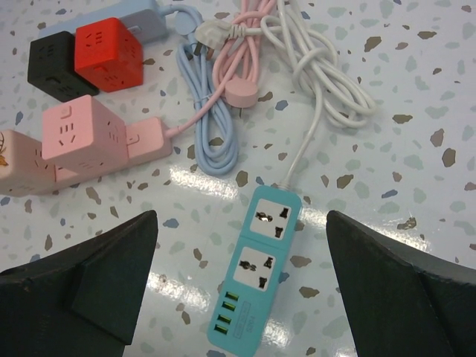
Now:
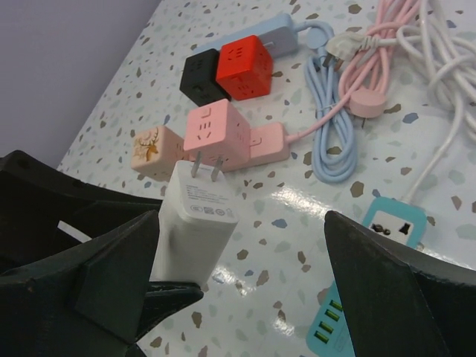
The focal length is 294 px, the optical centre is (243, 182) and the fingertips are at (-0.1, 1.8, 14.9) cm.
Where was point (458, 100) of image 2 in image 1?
[317, 88]
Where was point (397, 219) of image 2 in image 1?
[277, 204]
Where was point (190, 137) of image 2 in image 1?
[49, 143]
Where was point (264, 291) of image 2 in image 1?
[164, 296]
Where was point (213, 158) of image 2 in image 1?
[83, 164]
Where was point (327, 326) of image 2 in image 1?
[225, 318]
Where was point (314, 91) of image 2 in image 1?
[189, 81]
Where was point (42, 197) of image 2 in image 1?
out of view
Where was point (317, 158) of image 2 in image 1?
[201, 152]
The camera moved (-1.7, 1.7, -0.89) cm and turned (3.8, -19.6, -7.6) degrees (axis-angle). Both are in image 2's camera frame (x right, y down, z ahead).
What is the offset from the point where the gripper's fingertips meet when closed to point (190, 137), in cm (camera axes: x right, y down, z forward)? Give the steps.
In image 1: (49, 143)
Lens distortion: small, but the shift is too small to rely on once the turn is undone
Depth by eye ≈ 34.9 cm
Right of the camera ≈ -6.3 cm
Down from the camera ≈ -5.5 cm
From the fingertips = (right, down, depth) − fingertips = (-6.3, -5.5, 34.9) − (-0.1, 1.8, 14.9) = (-6.2, -7.3, 20.0) cm
Would closing now pinch that exact spot? no
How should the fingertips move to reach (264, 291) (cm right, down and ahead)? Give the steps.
In image 1: (164, 296)
Lens distortion: small
Without the rotation = (164, 296) rotated by (-3.8, 19.6, 7.6) degrees = (250, 309)
Disparity in y = 309 − 291 = 18 px
Pixels from centre = 309 − 182 = 127 px
Depth = (focal length × move down − pixels from centre × move ahead) ÷ disparity = (294 × 1.7 − 127 × (-0.89)) ÷ 18 = (499.8 − (-113.03)) ÷ 18 = 612.83 ÷ 18 = 34.0 cm
Right of the camera = (x − centre x) × depth ÷ focal length = (264 − 243) × 34.0 ÷ 294 = 2.4 cm
Down from the camera = (y − centre y) × depth ÷ focal length = (291 − 182) × 34.0 ÷ 294 = 12.6 cm
From the fingertips = (right, down, depth) − fingertips = (2.4, 12.6, 34.0) − (-0.1, 1.8, 14.9) = (2.5, 10.8, 19.1) cm
Would closing now pinch that exact spot? no
